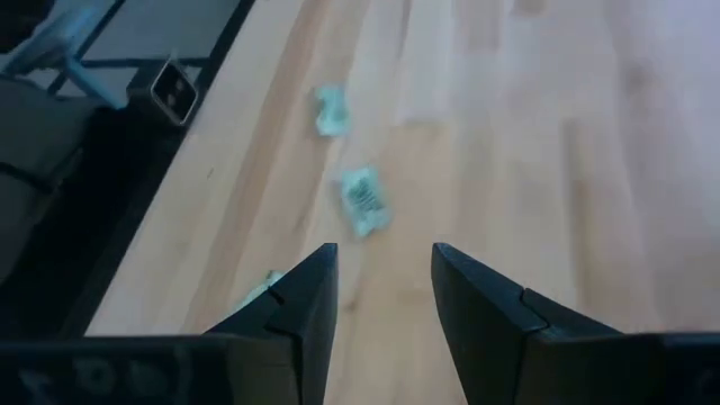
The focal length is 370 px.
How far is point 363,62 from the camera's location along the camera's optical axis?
34.9 centimetres

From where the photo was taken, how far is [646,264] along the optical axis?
22.0 cm

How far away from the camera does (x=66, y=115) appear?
36.6 centimetres

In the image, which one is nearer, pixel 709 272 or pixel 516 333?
pixel 516 333

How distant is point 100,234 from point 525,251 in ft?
1.051

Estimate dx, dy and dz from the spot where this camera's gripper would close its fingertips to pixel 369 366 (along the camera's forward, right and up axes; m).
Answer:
(0.105, -0.004, -0.079)

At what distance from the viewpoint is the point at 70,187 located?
32.1 cm

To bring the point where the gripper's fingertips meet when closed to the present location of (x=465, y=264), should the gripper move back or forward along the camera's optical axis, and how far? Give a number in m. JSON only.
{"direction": "back", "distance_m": 0.020}

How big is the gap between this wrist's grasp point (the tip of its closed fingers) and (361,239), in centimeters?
14.8

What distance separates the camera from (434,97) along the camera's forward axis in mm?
313

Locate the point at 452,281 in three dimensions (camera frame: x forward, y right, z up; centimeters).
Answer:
(8.7, 2.3, -1.9)

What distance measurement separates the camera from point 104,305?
10.24 inches

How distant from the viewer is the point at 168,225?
0.287 m

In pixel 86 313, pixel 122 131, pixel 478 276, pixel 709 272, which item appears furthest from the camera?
pixel 122 131

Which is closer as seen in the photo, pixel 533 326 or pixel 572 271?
pixel 533 326

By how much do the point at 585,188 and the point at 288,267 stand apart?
21.2 centimetres

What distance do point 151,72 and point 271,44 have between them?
0.131m

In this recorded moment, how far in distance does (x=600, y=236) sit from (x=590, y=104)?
0.381 feet

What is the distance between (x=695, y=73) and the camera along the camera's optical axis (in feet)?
0.938

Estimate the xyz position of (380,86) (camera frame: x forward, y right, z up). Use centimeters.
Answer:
(32.9, 2.1, 10.3)

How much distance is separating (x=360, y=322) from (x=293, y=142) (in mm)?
160

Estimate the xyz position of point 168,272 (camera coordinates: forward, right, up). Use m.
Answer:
(0.266, -0.138, -0.053)

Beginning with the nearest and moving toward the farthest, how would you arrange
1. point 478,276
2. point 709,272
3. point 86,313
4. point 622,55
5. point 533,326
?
1. point 533,326
2. point 478,276
3. point 709,272
4. point 86,313
5. point 622,55

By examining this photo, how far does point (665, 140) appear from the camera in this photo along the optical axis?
260 mm

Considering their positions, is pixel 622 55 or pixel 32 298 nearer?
pixel 32 298

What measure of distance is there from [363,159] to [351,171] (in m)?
0.015

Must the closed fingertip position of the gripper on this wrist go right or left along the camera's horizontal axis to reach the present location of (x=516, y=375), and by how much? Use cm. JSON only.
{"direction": "right", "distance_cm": 1.6}
